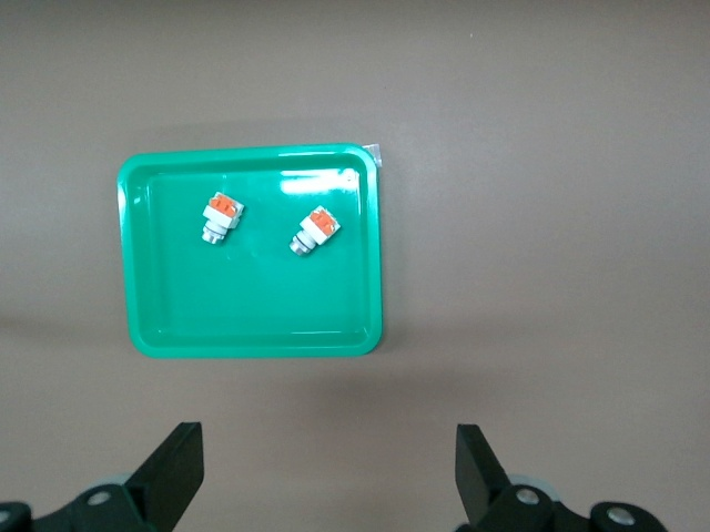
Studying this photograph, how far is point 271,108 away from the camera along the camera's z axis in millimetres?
550

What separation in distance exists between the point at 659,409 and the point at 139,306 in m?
0.689

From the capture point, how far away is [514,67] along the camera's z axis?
20.62 inches

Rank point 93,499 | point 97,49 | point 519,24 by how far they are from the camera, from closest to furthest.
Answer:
point 93,499, point 519,24, point 97,49

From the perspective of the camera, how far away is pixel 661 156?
1.708ft

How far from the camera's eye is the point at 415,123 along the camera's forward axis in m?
0.539

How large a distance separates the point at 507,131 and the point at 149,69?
468 millimetres

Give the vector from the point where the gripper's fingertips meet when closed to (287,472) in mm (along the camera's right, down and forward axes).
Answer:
(-87, 217, 428)

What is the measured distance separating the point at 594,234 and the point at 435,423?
317 mm

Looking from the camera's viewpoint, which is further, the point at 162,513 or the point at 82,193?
the point at 82,193

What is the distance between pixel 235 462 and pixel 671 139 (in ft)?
2.307

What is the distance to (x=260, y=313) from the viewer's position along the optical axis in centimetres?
57.4

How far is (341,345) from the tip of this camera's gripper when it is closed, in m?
0.380

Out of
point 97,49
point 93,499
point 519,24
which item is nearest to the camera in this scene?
point 93,499

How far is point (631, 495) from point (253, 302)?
0.561m

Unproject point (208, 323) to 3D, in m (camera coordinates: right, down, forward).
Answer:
(-0.203, 0.071, 0.580)

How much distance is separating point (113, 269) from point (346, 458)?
1.345ft

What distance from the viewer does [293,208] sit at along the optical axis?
0.558 m

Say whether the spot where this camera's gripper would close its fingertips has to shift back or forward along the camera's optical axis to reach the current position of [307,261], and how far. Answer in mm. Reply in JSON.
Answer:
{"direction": "forward", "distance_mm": 399}

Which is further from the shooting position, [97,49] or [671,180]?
[97,49]

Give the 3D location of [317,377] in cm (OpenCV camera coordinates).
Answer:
(-5.5, 14.3, 57.7)

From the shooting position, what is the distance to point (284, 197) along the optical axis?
55.7cm

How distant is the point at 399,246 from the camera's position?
1.817 ft

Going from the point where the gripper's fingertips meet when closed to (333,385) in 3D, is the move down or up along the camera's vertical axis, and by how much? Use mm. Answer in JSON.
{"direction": "down", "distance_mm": 91}

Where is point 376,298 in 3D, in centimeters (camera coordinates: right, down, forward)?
(2.2, 3.4, 53.2)

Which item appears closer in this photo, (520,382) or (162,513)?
(162,513)

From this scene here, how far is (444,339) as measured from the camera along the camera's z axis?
560 millimetres
